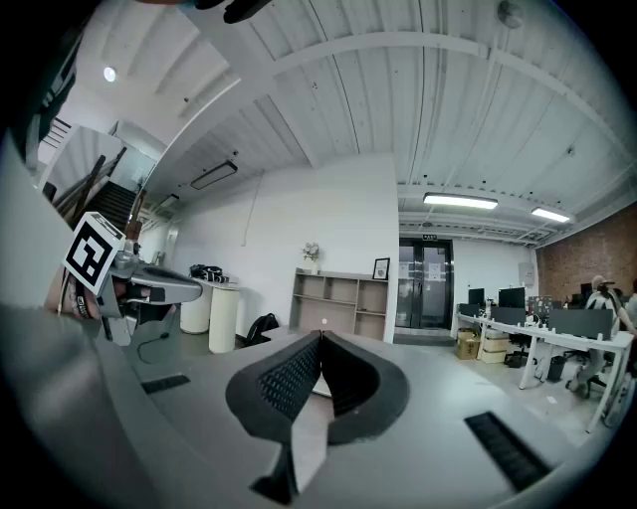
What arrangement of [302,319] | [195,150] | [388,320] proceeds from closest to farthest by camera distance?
[388,320] < [302,319] < [195,150]

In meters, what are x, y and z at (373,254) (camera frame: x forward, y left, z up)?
(1.415, -0.517, 0.010)

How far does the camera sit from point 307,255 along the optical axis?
1.482 meters

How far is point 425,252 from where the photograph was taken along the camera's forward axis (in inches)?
139.08

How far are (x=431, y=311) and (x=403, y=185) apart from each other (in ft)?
10.261

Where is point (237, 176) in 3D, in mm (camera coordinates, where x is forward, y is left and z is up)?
(2430, 1569, 1486)

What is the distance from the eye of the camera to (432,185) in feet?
6.638

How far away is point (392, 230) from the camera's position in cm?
140.2

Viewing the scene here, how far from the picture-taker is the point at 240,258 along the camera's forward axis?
6.597 ft

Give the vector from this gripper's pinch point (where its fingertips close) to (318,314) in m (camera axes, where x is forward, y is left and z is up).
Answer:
(1.351, 0.009, -0.551)

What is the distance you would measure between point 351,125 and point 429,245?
3545 mm

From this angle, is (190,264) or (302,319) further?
(190,264)

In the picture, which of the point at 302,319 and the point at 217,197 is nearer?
the point at 302,319

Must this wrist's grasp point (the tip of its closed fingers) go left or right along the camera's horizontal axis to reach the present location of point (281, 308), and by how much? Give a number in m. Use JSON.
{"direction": "left", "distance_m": 0.440}

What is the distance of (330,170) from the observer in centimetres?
182.4

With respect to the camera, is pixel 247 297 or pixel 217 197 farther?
pixel 217 197

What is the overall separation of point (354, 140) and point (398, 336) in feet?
13.461

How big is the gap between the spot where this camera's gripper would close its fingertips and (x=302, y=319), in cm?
154.6

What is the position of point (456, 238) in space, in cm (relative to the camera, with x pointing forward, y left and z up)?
(315.4, -357.9, 44.9)

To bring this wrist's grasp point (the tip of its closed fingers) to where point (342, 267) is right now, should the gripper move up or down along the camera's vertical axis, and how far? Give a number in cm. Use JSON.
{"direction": "down", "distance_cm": 7.6}

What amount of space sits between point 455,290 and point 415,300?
3.443ft

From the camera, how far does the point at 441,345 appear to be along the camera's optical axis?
2.560 meters

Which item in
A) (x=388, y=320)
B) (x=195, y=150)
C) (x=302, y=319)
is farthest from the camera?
(x=195, y=150)

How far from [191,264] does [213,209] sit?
1234 mm

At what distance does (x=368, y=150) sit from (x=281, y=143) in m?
1.196

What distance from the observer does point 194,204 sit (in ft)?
10.253

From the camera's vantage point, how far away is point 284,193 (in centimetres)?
199.8
